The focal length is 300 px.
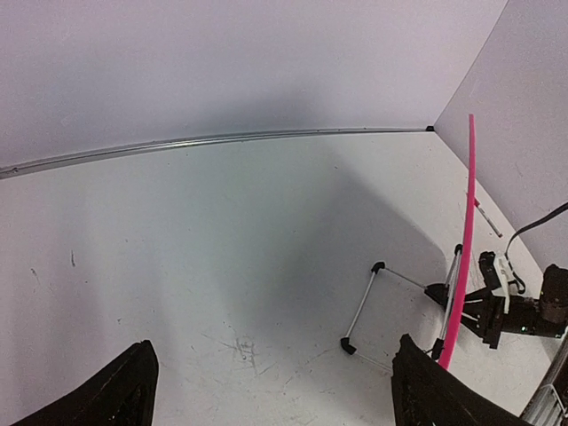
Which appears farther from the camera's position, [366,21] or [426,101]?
[426,101]

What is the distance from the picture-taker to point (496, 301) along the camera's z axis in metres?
0.351

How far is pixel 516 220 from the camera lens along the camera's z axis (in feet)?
2.148

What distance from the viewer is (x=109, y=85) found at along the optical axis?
0.410 meters

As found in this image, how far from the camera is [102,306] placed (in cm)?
31.8

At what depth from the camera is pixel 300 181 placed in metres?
0.541

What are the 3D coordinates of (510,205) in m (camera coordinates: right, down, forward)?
(0.657, -0.006, 0.672)

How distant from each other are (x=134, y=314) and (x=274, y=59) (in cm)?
46.5

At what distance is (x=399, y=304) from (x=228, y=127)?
1.480ft

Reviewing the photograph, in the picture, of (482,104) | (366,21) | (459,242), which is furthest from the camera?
(482,104)

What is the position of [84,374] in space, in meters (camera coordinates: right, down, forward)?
(-0.219, 0.190, 0.261)

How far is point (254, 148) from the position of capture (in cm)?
57.0

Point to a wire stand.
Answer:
[378, 267]

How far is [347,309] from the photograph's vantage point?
40.1 centimetres

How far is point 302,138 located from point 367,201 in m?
0.195

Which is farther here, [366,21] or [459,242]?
[459,242]

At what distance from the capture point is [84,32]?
32.4cm

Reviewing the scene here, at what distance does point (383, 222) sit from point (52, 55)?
62.0cm
